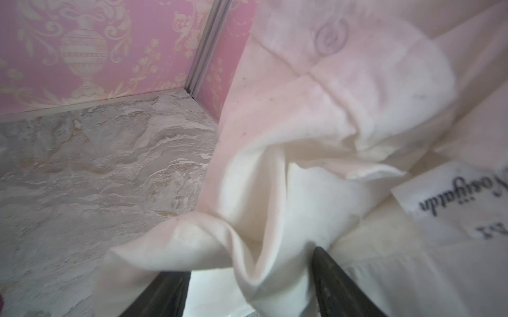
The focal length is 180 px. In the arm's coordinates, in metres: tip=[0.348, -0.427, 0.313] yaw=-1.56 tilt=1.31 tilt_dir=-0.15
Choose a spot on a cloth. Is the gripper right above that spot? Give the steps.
Cloth: at (329, 110)
Going straight down, the gripper lands: below the picture
Gap right in the picture: about -0.009 m
Gap up in the picture: about 0.027 m
Picture right, in the arm's axes = (cos(yaw), sin(yaw)) = (cos(-1.56), sin(-1.56)) = (0.011, -1.000)
Picture up, in the arm's axes = (-sin(yaw), cos(yaw)) = (1.000, 0.011)
Move = gap right * picture right + gap up * picture up = -0.009 * (0.011, -1.000) + 0.027 * (1.000, 0.011) = (0.027, 0.009) m
New position = tip + move = (0.348, -0.427) + (0.027, 0.009) = (0.375, -0.418) m
Distance to move = sqrt(0.027^2 + 0.009^2) = 0.028 m
Lined up (within 0.02 m)? 0.028 >= 0.02, so no
